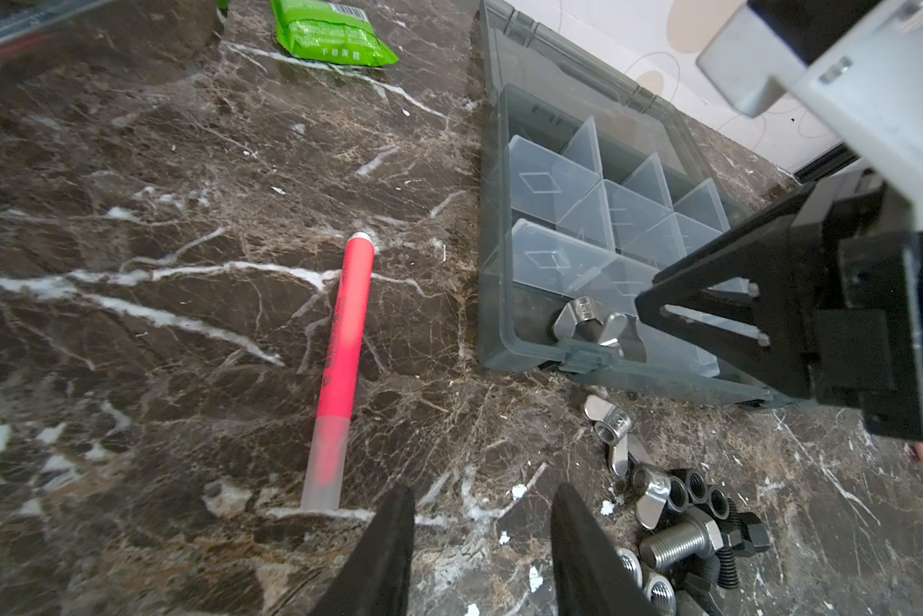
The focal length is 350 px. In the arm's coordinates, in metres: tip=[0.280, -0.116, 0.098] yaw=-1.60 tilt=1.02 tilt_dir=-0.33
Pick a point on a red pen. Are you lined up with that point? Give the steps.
Red pen: pixel (325, 465)
Spot straight below the gripper: (397, 508)
Error right in the picture: about -0.035 m
Error up in the picture: about 0.016 m
Picture right, in the arm's axes = (cos(yaw), sin(yaw)) = (cos(-1.60), sin(-1.60)) = (-0.029, -1.000)
Picture up, in the arm's axes = (-sin(yaw), cos(yaw)) = (1.000, -0.029)
Move = error right * picture right + error up * picture up = -0.035 * (-0.029, -1.000) + 0.016 * (1.000, -0.029) = (0.017, 0.035) m
New position = tip + move = (0.280, -0.116) + (0.017, 0.035) = (0.297, -0.081) m
Length of the move = sqrt(0.017^2 + 0.035^2) = 0.039 m
Lined up (within 0.02 m)? 0.039 >= 0.02, so no
